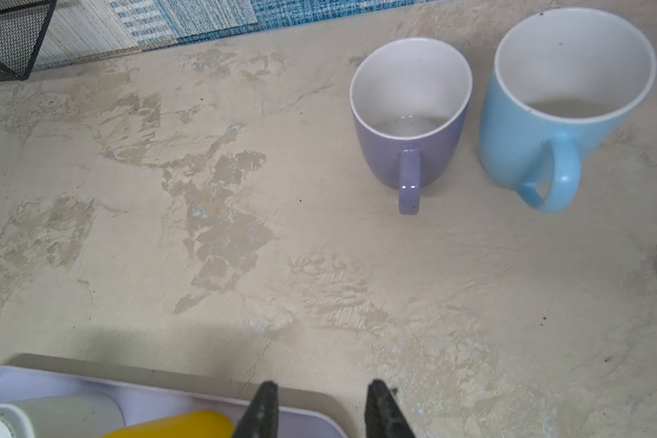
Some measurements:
If the arm reached for the image centre instead of the light blue mug located at (575,61), which way would it be off from the light blue mug located at (575,61), left or right?
=> left
Is it wrong to say the lilac mug located at (412,81) isn't to the left of the light blue mug located at (575,61)?
=> yes
